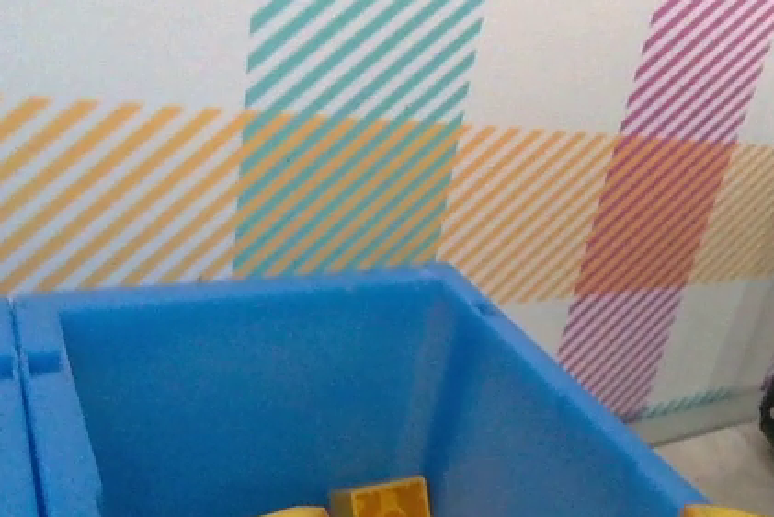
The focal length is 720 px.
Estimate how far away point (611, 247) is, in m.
0.379
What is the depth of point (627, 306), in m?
0.409
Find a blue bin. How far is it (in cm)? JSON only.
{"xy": [203, 409], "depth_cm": 24.6}
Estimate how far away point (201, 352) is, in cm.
23.7
